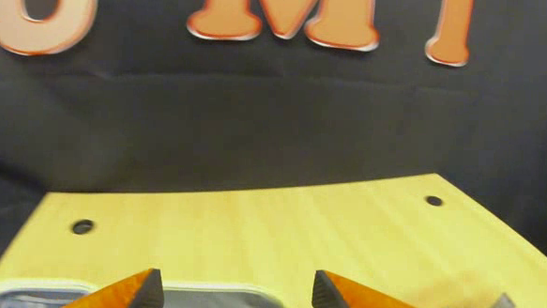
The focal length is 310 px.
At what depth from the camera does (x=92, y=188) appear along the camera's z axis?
626mm

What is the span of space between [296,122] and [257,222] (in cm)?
25.0

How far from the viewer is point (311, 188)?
74.6cm

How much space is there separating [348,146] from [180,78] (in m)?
0.408

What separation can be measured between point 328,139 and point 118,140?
0.464m

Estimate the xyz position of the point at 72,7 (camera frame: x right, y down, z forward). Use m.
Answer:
(-0.354, -0.303, 0.391)

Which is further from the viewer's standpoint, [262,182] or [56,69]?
[262,182]

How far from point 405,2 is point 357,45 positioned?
169 mm

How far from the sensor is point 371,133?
0.678 metres

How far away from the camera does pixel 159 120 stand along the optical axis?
577 mm

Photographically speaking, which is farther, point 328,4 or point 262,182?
point 262,182

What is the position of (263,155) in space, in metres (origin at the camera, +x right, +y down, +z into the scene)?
(-0.023, 0.004, 0.667)

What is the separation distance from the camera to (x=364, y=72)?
586mm

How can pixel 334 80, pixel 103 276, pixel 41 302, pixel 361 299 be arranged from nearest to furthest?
pixel 361 299
pixel 41 302
pixel 103 276
pixel 334 80

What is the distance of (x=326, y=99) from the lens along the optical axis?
604 millimetres

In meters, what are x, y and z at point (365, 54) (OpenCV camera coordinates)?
(0.192, -0.226, 0.563)

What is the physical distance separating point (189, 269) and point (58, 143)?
430 millimetres

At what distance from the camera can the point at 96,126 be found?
1.821 ft

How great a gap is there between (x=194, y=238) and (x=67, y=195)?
37.2cm

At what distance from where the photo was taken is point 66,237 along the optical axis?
48.7 centimetres

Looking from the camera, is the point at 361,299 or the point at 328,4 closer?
the point at 361,299

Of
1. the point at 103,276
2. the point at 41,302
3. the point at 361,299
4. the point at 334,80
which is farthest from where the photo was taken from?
the point at 334,80

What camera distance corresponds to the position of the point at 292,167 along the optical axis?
0.699 meters
